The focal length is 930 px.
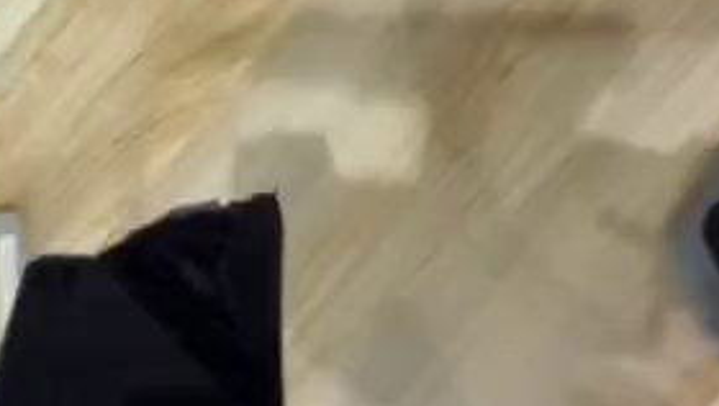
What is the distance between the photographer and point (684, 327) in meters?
0.39

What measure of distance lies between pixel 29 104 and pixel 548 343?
244mm

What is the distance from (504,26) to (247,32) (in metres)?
0.11

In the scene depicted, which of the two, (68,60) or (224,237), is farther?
(68,60)

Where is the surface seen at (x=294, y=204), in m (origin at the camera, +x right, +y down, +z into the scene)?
(-0.028, 0.000, 0.395)

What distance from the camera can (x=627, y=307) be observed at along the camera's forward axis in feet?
1.27

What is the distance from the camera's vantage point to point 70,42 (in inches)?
15.71

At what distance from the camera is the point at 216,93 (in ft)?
1.30

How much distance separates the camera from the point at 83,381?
0.383 feet

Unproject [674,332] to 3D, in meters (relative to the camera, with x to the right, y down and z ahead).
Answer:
(0.124, 0.051, 0.385)

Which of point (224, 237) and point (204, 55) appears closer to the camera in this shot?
point (224, 237)

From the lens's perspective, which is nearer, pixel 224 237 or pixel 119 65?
pixel 224 237

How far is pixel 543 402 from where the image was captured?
0.39 meters

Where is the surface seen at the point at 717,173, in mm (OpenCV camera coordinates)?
(134, -12, 366)

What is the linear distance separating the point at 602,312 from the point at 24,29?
0.27 m

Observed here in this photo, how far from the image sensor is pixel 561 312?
389 millimetres

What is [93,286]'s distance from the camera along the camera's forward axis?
132 mm

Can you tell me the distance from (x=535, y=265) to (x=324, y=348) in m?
0.09

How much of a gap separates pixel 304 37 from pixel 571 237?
0.448 feet

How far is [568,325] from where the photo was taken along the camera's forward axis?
15.31 inches
